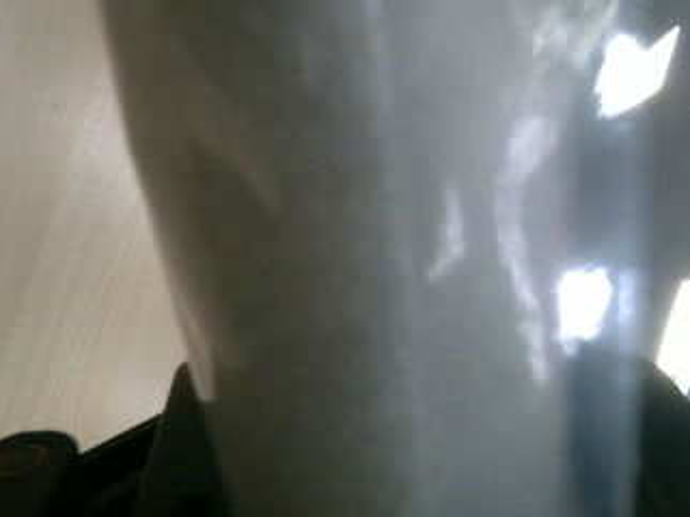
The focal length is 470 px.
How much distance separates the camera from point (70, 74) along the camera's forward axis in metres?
0.196

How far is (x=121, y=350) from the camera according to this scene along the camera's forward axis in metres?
0.314

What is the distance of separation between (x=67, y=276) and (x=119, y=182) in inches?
2.21

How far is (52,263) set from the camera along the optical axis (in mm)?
222

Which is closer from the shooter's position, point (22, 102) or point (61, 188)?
point (22, 102)

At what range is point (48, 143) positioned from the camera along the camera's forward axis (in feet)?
0.645

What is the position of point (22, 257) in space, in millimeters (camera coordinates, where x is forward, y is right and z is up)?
(203, -140, 0)

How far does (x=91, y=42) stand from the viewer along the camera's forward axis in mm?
203

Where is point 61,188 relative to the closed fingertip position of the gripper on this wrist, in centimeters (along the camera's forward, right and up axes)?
(10.0, -13.8, 4.0)

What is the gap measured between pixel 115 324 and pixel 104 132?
12.6 cm

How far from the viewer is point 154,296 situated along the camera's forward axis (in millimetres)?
335

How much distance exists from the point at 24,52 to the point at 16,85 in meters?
0.012

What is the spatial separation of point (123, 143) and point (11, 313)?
0.099 m

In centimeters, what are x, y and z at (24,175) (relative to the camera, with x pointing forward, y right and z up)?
(19.0, -13.0, 3.4)

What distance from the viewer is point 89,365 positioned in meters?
0.281

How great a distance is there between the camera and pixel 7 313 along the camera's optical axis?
0.205 m

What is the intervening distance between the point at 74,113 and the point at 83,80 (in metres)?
0.015

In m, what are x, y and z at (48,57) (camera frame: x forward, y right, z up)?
(0.183, -0.116, 0.079)

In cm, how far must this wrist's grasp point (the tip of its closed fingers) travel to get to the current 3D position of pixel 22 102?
16.3

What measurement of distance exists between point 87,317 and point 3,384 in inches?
2.17

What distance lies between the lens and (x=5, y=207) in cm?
18.6
